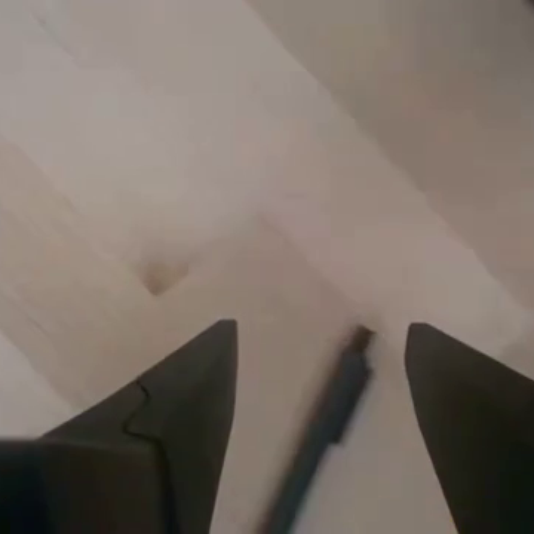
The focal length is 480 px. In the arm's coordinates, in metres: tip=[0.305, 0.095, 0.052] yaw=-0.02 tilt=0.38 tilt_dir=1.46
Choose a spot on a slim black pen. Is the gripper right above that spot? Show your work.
Slim black pen: pixel (321, 423)
Where the gripper would land: (304, 317)
Offset right in the picture ≈ 0.007 m
Offset up in the picture ≈ -0.039 m
Picture right, in the arm's axes = (cos(yaw), sin(yaw)) = (cos(-0.02), sin(-0.02)) = (1.000, -0.020)
Picture up, in the arm's axes = (-sin(yaw), cos(yaw)) = (0.020, 1.000)
Move = offset right × picture right + offset up × picture up = 0.007 × (1.000, -0.020) + (-0.039) × (0.020, 1.000) = (0.006, -0.039) m
Goal = tip + move = (0.305, 0.095) + (0.006, -0.039) = (0.311, 0.056) m
Distance to move = √(0.006² + (-0.039)²) = 0.039 m
Lined up (within 0.02 m)? 0.039 ≥ 0.02, so no
